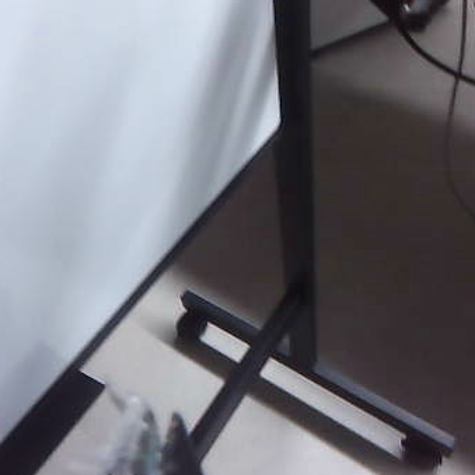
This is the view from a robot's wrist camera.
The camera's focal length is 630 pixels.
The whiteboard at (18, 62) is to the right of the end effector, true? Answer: no
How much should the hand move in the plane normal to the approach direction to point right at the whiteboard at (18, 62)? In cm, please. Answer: Left: 10.3 cm; down: 3.1 cm.
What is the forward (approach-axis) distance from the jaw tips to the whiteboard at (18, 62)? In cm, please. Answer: About 27.1 cm.
